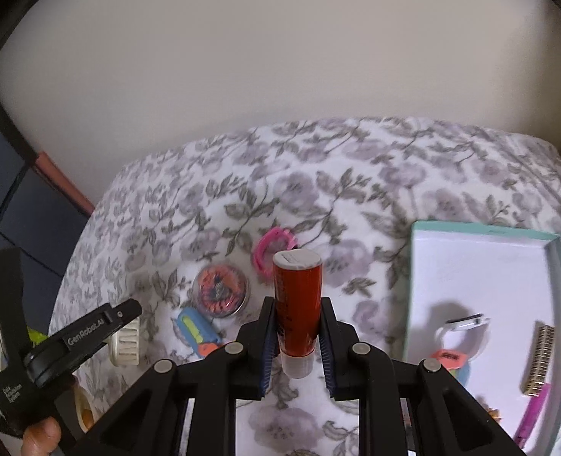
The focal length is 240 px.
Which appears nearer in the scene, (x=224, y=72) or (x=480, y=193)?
(x=480, y=193)

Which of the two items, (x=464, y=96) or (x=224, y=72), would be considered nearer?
(x=464, y=96)

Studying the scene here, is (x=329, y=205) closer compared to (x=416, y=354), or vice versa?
(x=416, y=354)

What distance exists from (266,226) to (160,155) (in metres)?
0.48

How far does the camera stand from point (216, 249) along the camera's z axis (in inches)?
13.08

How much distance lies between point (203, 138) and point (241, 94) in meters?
0.17

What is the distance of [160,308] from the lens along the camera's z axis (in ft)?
1.01

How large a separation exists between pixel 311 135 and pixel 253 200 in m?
0.17

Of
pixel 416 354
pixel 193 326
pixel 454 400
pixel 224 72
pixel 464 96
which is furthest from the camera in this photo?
pixel 224 72

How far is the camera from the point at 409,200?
0.27 metres

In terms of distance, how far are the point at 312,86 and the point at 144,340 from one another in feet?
1.71

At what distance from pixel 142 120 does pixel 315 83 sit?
50.8 centimetres

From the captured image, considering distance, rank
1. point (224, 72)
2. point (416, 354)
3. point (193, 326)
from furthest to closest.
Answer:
point (224, 72)
point (193, 326)
point (416, 354)

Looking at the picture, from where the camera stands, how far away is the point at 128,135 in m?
0.62

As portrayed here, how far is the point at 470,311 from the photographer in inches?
6.82

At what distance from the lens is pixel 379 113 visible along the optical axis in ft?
1.26

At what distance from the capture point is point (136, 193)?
0.53 metres

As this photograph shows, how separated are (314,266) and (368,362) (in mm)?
43

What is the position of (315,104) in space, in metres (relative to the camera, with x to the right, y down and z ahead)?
(0.065, -0.242, 0.414)

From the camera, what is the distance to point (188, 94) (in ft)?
1.51

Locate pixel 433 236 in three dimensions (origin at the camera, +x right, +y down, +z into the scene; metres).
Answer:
(0.173, 0.007, 0.227)

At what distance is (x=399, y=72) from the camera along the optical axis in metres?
0.31

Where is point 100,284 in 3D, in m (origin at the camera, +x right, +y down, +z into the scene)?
(-0.403, 0.116, 0.399)
